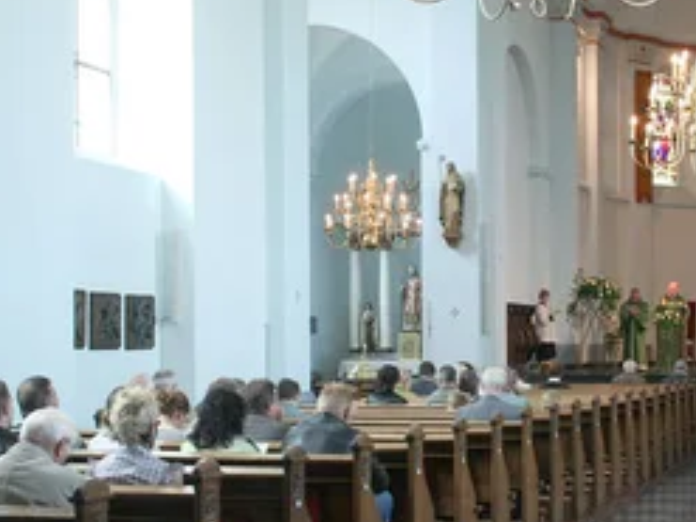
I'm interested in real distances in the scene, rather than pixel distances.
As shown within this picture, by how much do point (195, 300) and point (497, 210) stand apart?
349 inches

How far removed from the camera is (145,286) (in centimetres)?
1283

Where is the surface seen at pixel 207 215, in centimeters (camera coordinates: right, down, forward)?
(-124, -40, 1330)

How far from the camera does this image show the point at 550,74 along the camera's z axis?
24061 mm

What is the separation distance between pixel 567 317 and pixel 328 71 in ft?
18.6

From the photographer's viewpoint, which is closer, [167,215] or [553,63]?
[167,215]

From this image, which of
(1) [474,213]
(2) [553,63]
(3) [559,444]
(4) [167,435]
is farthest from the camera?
(2) [553,63]

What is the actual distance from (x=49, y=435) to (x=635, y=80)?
22984mm

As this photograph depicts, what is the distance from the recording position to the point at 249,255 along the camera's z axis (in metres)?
13.8

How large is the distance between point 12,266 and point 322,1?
11228mm

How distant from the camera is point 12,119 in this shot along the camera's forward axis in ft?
34.6

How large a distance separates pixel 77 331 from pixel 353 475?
5.70 meters

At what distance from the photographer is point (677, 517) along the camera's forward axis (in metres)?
11.2

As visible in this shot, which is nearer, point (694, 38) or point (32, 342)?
point (32, 342)

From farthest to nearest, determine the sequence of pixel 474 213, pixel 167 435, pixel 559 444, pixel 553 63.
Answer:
pixel 553 63 → pixel 474 213 → pixel 559 444 → pixel 167 435

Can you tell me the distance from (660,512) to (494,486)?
3355 mm

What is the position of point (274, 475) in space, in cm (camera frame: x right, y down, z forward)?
(-29, 86, 599)

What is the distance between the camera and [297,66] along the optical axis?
14.5 m

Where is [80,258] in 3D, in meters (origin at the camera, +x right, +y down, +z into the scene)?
(-2.10, -0.02, 11.94)

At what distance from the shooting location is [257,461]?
6458 millimetres

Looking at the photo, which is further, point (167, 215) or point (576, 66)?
point (576, 66)

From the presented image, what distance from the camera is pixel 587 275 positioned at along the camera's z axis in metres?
25.1

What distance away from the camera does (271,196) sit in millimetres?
14300
